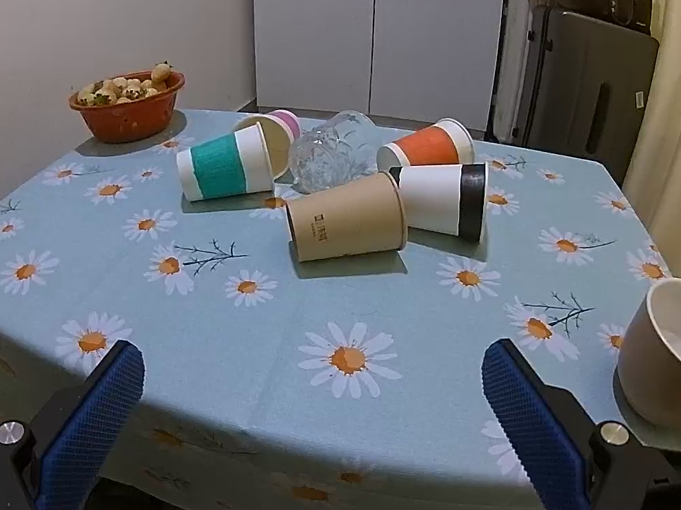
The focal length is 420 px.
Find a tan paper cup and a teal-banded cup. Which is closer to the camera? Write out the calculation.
Tan paper cup: pixel (355, 217), depth ≈ 32.8 cm
Teal-banded cup: pixel (229, 165), depth ≈ 40.6 cm
Depths: 32.8 < 40.6
Closer: tan paper cup
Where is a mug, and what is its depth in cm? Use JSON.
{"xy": [657, 376], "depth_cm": 18.0}
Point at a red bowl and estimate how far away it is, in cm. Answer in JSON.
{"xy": [129, 121], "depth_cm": 54.5}
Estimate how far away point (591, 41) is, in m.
0.894
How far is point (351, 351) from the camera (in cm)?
27.7
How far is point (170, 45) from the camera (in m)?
1.177
